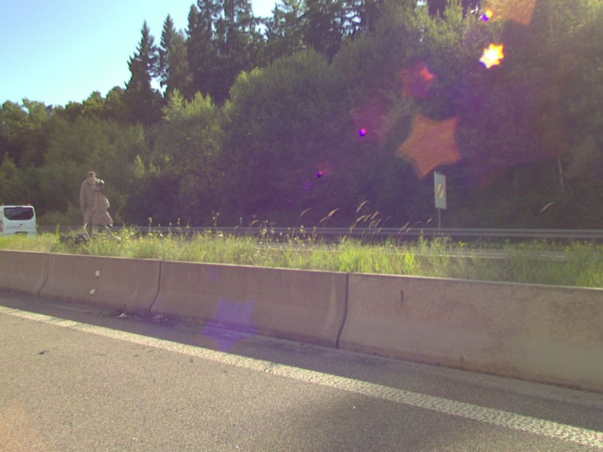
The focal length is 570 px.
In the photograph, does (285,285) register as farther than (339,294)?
Yes

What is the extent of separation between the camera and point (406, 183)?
30.1 m

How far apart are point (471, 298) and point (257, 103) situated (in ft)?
98.5

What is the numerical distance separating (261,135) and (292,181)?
3137 mm

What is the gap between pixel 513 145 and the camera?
26058 mm

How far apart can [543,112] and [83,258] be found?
22.5 m

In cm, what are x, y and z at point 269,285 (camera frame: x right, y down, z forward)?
(-42, 74, 738)

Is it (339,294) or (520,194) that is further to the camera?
(520,194)

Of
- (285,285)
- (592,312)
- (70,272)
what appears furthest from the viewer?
(70,272)

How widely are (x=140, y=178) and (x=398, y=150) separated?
19532mm

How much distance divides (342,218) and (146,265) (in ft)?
81.1

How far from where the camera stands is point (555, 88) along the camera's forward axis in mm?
24442

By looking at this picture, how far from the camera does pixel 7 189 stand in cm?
5966

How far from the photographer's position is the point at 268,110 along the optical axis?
3413cm

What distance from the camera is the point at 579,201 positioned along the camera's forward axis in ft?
83.7

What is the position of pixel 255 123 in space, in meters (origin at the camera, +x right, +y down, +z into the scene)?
(-2.82, -6.03, 34.19)

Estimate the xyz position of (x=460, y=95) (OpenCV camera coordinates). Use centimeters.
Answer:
(727, -586, 2662)

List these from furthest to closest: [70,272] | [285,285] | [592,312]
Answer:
[70,272] → [285,285] → [592,312]

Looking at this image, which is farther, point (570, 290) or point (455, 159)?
point (455, 159)

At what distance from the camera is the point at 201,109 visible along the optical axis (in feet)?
133

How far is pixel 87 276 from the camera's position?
10.1m

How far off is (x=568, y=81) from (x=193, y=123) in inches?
971

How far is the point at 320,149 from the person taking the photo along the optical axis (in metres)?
31.9
